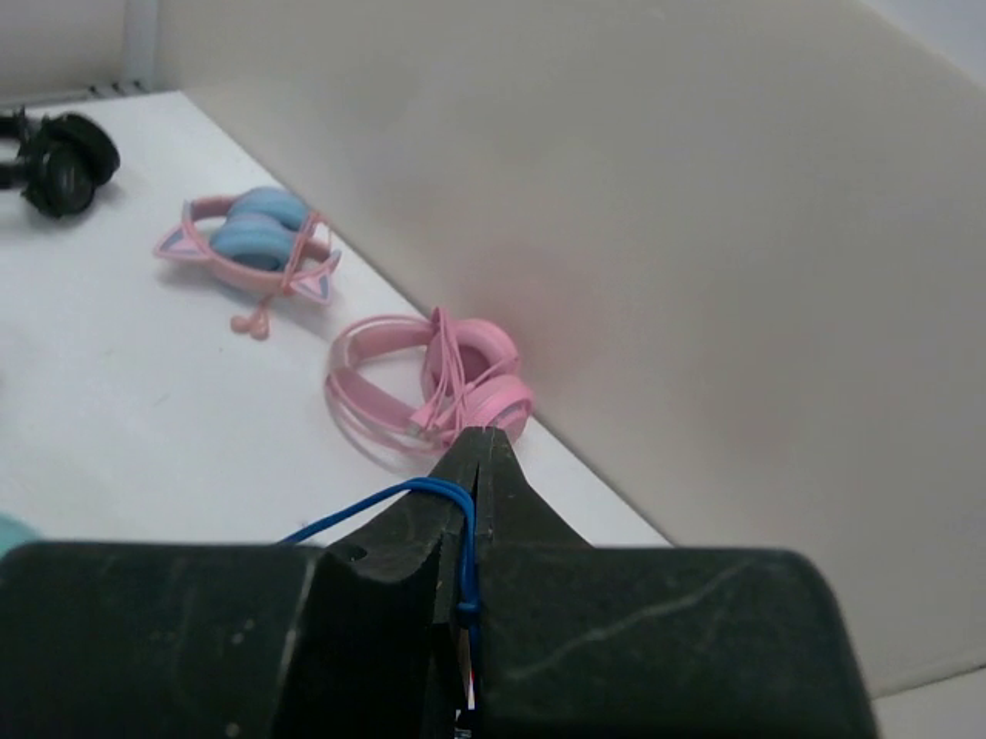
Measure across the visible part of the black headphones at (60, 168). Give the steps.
Physical size ~ 9.8 cm
Endpoints: (60, 116), (60, 217)
Size in pixels = 217 - 116 = 101 px
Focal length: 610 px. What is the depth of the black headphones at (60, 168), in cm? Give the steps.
Distance = focal length * physical size / size in pixels = 610 * 9.8 / 101 = 59.2 cm
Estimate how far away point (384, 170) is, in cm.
68.9
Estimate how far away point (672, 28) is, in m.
0.481
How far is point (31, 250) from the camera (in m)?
0.552
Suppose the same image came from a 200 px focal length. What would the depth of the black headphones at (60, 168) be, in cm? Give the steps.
Distance = focal length * physical size / size in pixels = 200 * 9.8 / 101 = 19.4 cm
